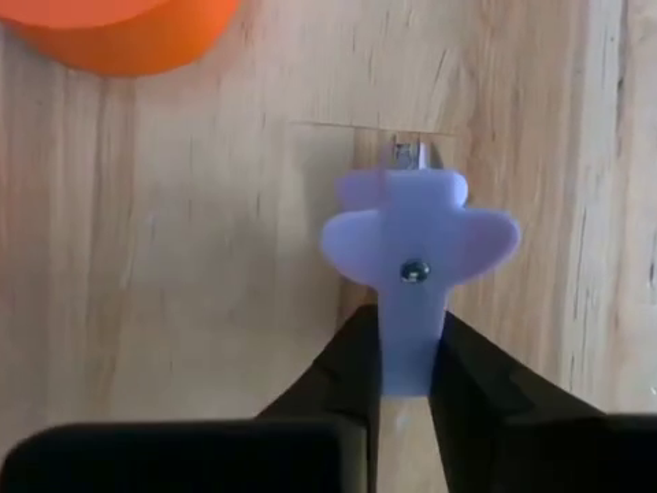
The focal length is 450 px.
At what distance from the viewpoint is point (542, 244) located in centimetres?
11.5

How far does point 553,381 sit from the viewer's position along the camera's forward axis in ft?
0.378

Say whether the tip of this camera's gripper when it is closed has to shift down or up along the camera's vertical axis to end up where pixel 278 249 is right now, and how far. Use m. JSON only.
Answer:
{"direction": "up", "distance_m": 0.018}

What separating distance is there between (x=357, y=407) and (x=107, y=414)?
0.079 meters

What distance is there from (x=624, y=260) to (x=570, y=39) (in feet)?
0.204

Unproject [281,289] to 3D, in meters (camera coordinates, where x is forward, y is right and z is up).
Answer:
(0.113, -0.012, -0.011)

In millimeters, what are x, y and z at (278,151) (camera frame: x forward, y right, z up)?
(113, -12, 24)

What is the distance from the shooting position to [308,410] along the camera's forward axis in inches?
2.38

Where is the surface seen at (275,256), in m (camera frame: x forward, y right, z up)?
(0.113, -0.013, -0.003)

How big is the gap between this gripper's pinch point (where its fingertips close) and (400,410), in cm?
2.4

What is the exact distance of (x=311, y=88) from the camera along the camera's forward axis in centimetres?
11.3

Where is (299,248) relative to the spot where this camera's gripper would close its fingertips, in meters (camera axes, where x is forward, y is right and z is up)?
(0.005, -0.027, 0.019)

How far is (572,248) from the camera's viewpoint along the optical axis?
115 mm

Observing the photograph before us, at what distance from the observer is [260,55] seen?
11.3cm

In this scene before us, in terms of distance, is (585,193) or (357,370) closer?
(357,370)

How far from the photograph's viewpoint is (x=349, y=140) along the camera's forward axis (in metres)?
0.113

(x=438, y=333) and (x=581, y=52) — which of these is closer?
(x=438, y=333)

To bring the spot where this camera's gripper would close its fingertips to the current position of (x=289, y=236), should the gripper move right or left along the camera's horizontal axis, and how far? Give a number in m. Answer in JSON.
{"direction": "left", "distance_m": 0.029}

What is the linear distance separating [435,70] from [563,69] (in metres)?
0.035

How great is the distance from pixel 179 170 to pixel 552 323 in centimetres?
10.4

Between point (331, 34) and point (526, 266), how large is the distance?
7.8 cm

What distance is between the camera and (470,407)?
0.226 ft

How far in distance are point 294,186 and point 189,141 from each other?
28 millimetres

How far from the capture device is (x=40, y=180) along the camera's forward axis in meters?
0.111
